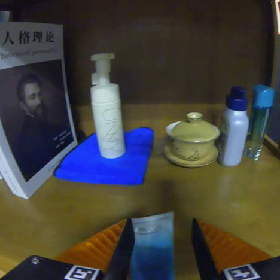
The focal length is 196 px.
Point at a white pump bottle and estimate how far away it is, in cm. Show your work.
Location: (107, 110)
Opposite edges: (91, 107), (120, 104)
Size in pixels = sqrt((120 - 91)^2 + (107 - 104)^2) = 29 px
True size ≈ 4.2 cm
Distance = focal length * true size / size in pixels = 196 * 4.2 / 29 = 28.4 cm
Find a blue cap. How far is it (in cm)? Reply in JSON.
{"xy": [237, 101], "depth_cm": 25.5}
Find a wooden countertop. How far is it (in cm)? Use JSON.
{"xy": [252, 203], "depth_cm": 21.8}
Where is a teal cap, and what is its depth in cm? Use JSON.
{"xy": [263, 97], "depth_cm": 26.9}
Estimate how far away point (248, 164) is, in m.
0.304
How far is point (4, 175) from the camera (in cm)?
19.8
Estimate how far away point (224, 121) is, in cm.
28.0
